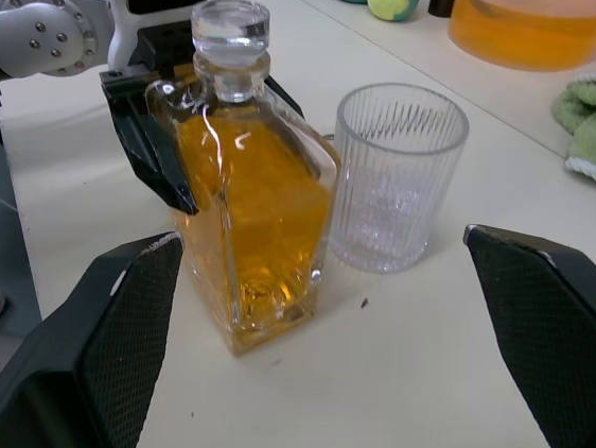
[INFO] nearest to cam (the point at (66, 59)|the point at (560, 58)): point at (66, 59)
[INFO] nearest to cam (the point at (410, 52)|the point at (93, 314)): point at (93, 314)
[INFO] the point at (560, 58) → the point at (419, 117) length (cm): 32.1
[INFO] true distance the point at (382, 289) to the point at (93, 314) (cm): 21.0
